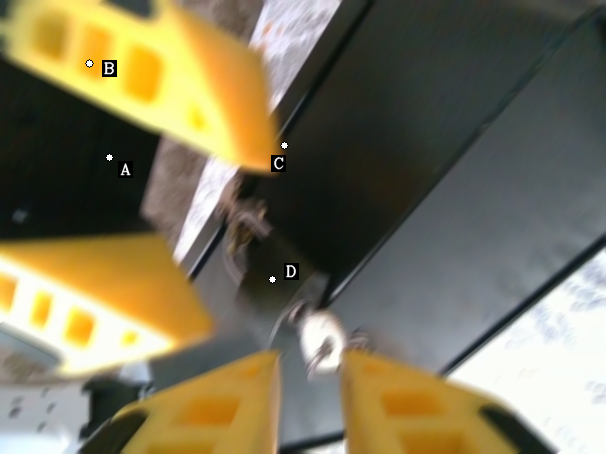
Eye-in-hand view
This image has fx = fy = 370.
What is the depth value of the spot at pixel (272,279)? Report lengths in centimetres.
About 12.9 cm.
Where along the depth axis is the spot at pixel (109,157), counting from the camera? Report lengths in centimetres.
About 13.2 cm.
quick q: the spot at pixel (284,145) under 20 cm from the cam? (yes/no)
Yes.
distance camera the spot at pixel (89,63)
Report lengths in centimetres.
About 7.9 cm.
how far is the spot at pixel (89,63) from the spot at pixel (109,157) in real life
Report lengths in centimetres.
About 5.9 cm.
